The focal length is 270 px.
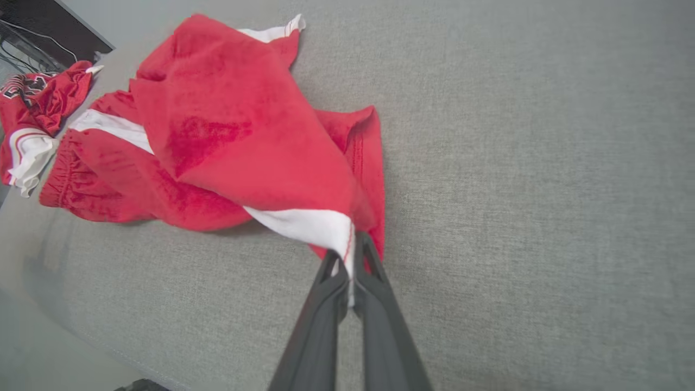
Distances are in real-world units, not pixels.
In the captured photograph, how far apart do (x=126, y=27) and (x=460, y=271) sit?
1.157m

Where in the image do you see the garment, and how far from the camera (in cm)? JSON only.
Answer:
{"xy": [228, 142], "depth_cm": 17.5}

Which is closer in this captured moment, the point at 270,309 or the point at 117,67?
the point at 270,309

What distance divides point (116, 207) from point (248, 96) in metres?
0.157

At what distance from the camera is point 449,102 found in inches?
6.47

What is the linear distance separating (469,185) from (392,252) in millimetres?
55

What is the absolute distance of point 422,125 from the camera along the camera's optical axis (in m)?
0.165

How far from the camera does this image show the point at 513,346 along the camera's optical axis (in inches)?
4.62

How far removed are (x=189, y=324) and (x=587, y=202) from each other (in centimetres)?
24.4

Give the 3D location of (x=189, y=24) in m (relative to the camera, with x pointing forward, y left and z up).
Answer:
(0.185, 0.112, 0.138)

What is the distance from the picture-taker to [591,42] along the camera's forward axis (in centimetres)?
14.8

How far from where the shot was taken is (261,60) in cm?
17.5

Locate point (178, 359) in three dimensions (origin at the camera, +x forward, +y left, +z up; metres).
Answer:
(0.184, 0.117, -0.099)

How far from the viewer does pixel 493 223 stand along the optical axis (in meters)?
0.134

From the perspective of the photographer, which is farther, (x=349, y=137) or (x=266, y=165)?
(x=349, y=137)

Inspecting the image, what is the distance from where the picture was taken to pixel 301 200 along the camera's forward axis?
12.0 centimetres

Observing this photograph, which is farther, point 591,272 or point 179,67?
point 179,67

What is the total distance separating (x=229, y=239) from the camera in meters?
0.189
